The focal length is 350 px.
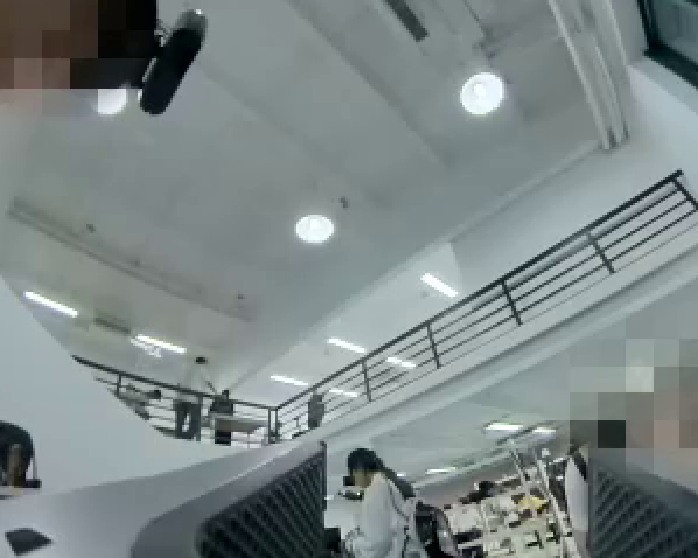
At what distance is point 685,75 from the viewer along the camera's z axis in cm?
220.6

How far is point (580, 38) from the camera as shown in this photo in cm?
291.0

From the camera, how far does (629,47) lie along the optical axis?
264.7cm

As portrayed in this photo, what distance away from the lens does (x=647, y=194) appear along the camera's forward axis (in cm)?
320.6

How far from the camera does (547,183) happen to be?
4.513 metres

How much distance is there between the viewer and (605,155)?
392.4 cm

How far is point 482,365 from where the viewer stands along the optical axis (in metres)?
3.978

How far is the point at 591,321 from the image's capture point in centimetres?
317.5
